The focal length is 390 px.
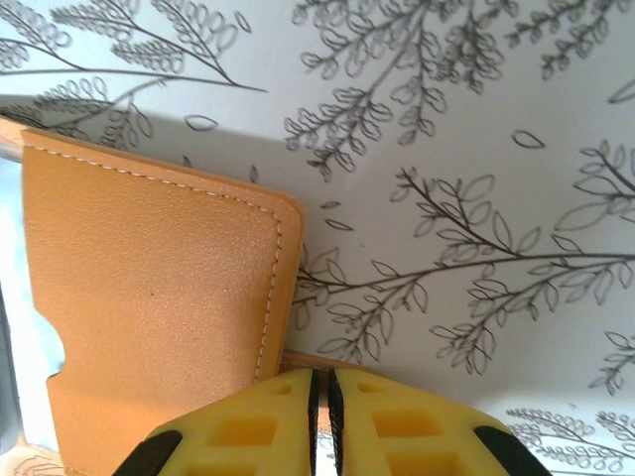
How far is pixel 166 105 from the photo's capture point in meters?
0.077

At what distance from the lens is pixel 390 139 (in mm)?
72

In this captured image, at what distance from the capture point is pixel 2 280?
0.095m

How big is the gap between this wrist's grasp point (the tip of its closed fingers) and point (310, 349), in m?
0.010

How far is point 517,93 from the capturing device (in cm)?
6.5

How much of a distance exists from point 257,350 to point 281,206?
32 millimetres

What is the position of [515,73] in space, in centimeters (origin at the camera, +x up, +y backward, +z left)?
(2.7, -6.4, -3.3)

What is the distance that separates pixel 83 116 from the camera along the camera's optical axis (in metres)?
0.081

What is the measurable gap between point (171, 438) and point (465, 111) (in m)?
0.074

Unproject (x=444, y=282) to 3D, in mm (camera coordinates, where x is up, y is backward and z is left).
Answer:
(-9, -80, -25)

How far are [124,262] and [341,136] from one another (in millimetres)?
51

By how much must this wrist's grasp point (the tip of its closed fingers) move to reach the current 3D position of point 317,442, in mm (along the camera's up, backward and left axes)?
(-18, -7, 2)

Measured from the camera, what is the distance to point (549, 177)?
6.9 centimetres

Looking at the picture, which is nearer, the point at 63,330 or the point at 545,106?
the point at 545,106

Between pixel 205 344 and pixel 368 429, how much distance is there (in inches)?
1.53

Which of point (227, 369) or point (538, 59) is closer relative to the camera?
point (538, 59)

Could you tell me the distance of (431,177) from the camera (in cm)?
7.3

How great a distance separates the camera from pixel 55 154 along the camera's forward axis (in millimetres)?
73

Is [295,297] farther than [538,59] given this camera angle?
Yes

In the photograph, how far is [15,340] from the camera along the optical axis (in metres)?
0.101

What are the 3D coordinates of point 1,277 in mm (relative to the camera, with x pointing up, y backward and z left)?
(-10, -95, 79)

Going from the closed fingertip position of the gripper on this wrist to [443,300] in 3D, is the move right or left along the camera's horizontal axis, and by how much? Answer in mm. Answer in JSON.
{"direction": "right", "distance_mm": 24}

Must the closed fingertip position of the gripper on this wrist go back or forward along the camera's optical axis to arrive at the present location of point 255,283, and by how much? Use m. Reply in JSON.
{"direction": "back", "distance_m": 0.017}

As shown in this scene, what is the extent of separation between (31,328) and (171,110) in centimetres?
7.0

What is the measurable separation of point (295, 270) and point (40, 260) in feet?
0.182
